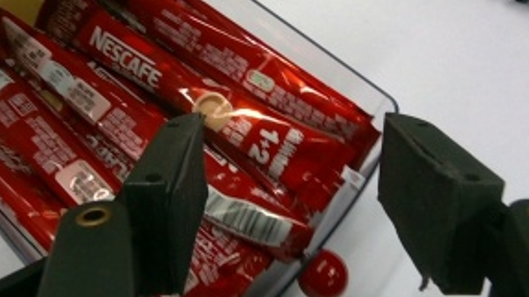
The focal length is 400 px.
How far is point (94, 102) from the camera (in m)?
0.141
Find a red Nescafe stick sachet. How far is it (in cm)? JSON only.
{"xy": [76, 176], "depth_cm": 12.8}
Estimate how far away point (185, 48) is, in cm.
17.0
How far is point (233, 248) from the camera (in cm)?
13.0
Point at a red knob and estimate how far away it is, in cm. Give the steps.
Position in the image: (323, 279)
Opposite edges: (307, 295), (341, 261)
Size in pixels = sqrt((341 - 307)^2 + (295 - 261)^2) = 48 px
Physical size ≈ 1.6 cm
Depth = focal length * physical size / size in pixels = 400 * 1.6 / 48 = 13.3 cm
